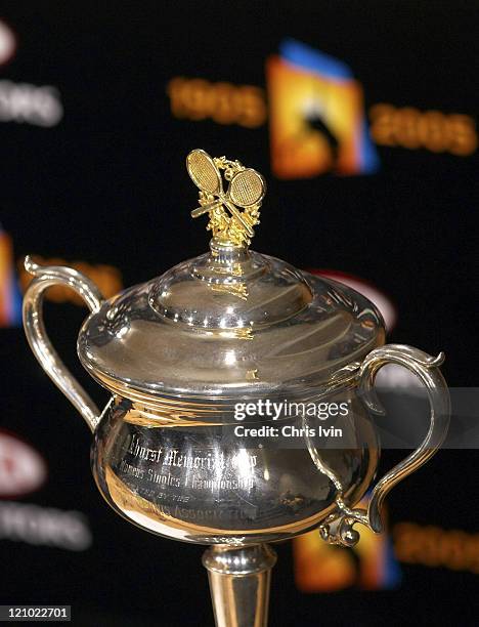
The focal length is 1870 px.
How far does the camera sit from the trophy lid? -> 124 cm.
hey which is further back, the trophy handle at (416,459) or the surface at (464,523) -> The surface at (464,523).
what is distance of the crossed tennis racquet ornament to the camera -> 126 cm.
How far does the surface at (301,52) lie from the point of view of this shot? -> 151 cm.
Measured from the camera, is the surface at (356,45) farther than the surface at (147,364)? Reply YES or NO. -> YES.
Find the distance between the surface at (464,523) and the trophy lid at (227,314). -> 46 cm.
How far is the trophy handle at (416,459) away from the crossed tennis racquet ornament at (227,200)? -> 21 cm.
